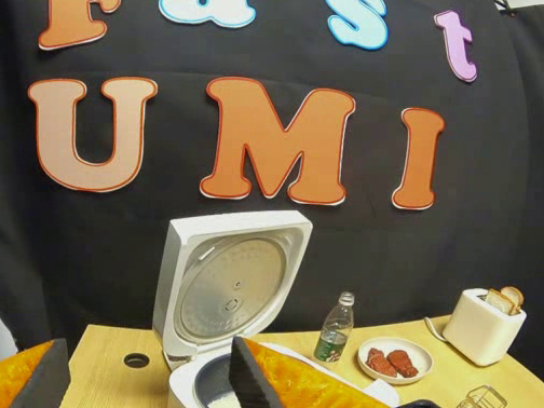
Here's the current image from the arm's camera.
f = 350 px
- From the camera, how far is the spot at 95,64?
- Its depth is about 0.670 m.
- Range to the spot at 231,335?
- 0.528 m or so.
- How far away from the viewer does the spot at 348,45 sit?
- Approximately 0.812 m.
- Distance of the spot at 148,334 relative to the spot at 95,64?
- They're about 0.780 m apart.
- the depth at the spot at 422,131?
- Roughly 0.905 m from the viewpoint.
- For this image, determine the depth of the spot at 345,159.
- It's 0.858 m away.
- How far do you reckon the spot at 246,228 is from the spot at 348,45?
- Best guess: 0.673 m.
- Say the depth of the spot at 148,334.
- The camera is 0.786 m from the spot at 148,334.
